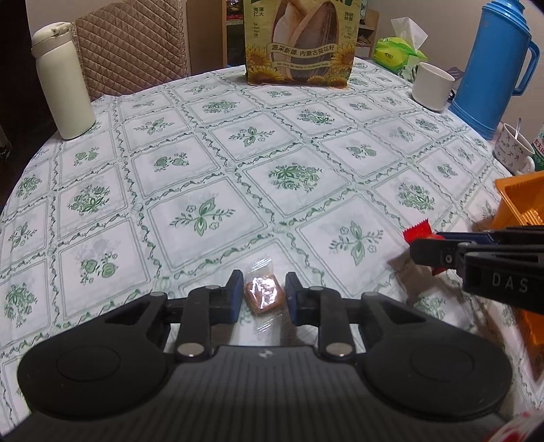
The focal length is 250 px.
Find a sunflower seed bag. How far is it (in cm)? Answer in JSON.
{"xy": [297, 42], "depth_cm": 33.2}
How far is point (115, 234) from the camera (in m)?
0.20
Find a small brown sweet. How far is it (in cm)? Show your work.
Position in the image: (265, 295)
Opposite edges: (247, 300), (280, 285)
Apparent span = sqrt((280 - 247)^2 + (300 - 285)^2) = 36 px
Physical span ≈ 2.3 cm
Depth = focal length * physical span / apparent span = 250 * 2.3 / 36 = 16.0 cm
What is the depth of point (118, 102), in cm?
36.1
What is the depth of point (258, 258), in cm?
18.9
